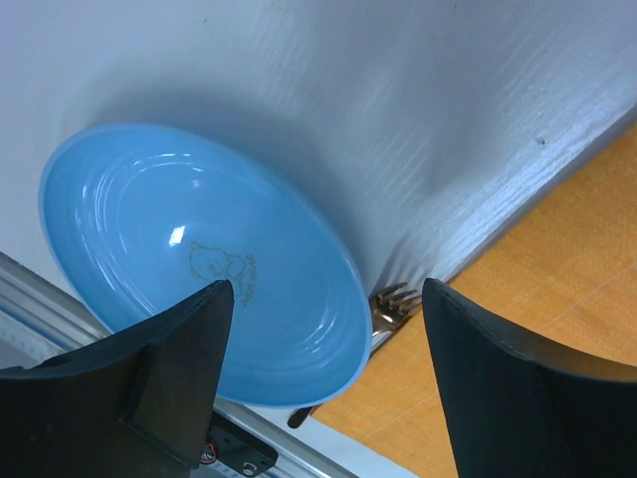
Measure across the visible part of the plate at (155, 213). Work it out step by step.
True span ~ 18.6 cm
Edges: (48, 164), (368, 356)
Span in pixels = sqrt((368 - 48)**2 + (356 - 164)**2) = 373 px
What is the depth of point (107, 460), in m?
0.071
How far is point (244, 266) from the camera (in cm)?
22.5
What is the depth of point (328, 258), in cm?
19.9
